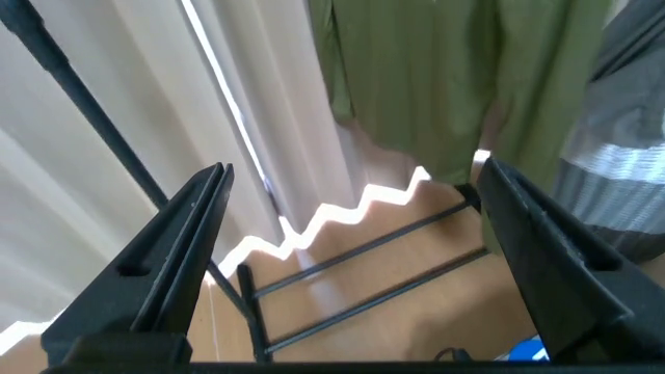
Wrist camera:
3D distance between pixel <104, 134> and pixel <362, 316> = 68.6 centimetres
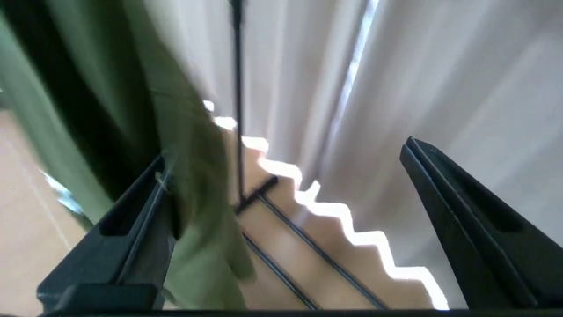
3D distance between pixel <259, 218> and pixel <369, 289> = 43.1 centimetres
